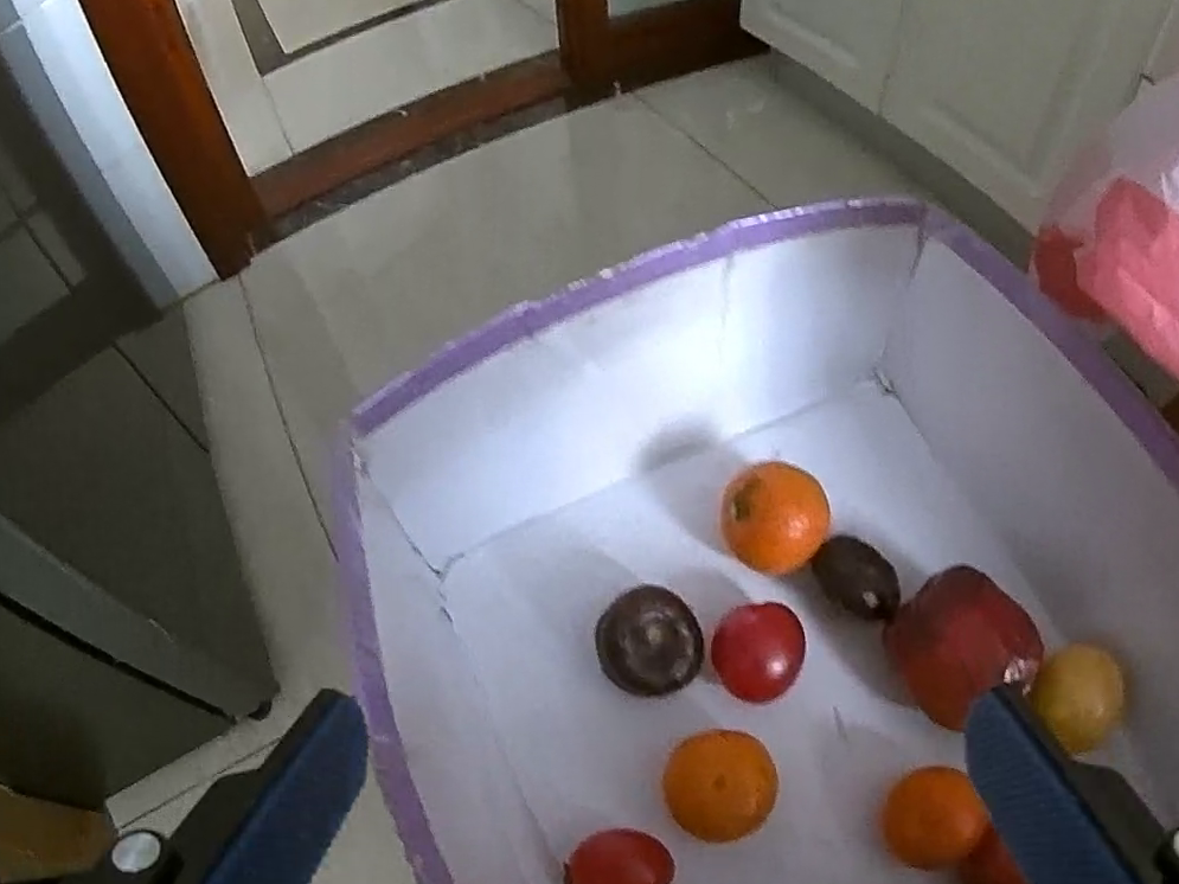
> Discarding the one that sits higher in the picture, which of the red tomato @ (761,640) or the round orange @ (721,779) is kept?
the round orange
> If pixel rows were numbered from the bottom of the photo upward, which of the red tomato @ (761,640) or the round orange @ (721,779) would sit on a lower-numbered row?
the round orange
